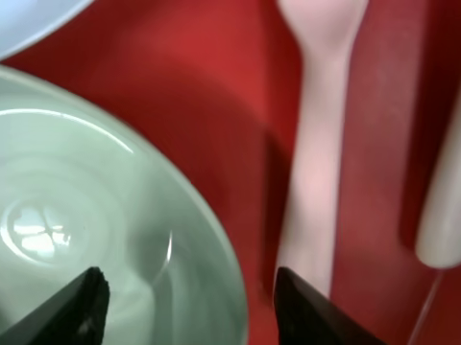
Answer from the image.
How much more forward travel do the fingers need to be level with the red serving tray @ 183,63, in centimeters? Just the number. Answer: 2.6
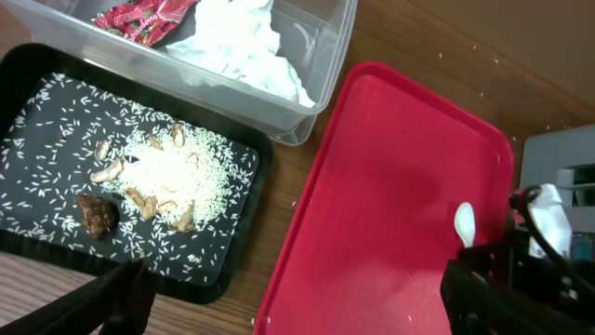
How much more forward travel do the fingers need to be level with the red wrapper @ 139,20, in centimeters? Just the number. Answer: 31.8
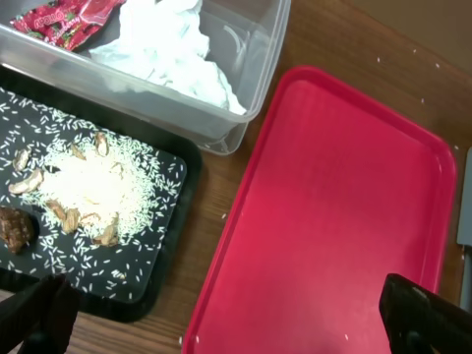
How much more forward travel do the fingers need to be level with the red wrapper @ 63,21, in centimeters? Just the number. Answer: 32.0
